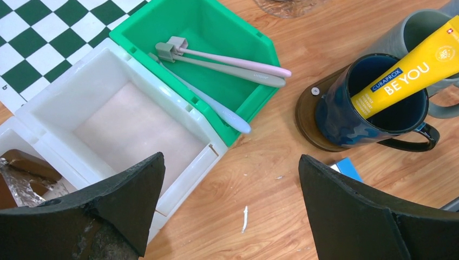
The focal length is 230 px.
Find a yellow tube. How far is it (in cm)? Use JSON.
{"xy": [429, 64], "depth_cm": 22.1}
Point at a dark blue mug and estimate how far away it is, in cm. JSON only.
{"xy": [351, 131], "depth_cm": 24.9}
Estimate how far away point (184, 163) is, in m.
0.305
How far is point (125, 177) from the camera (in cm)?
10.1
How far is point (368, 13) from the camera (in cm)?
40.0
